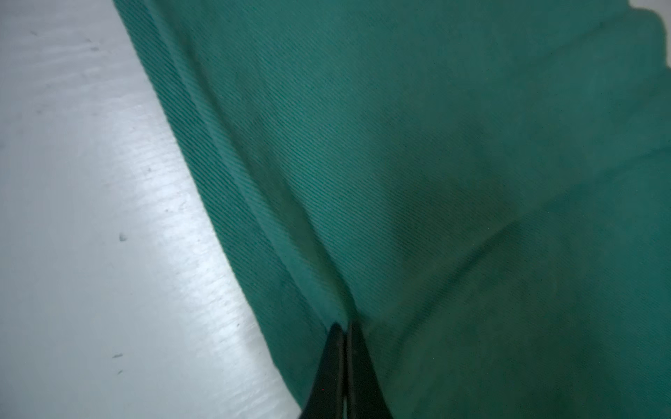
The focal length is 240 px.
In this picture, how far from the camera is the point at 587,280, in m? 0.123 m.
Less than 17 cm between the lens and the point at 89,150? Yes.
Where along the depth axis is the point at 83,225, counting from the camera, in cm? 9.0 cm.
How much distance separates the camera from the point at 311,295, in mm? 99 mm.
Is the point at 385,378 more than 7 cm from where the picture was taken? Yes.
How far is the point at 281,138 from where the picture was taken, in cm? 9.4 cm.
